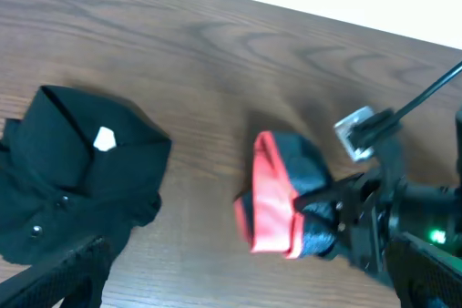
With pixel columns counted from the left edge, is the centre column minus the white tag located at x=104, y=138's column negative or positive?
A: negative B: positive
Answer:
B
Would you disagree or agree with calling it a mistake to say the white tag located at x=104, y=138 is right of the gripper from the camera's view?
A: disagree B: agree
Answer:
B
